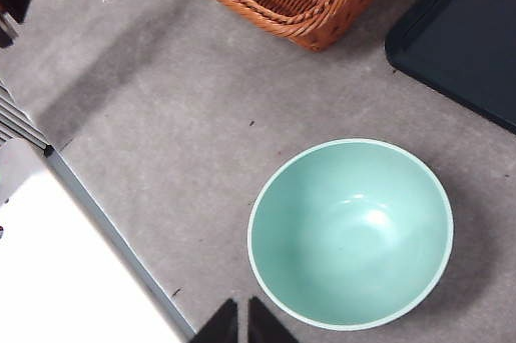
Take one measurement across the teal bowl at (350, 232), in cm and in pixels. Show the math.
Real size ≈ 12.2 cm
Edge pixels: (247, 235), (452, 235)
Apparent size = 452 - 247 = 205 px
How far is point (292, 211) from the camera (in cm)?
32.4
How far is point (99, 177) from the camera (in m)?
0.442
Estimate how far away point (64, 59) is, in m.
0.541
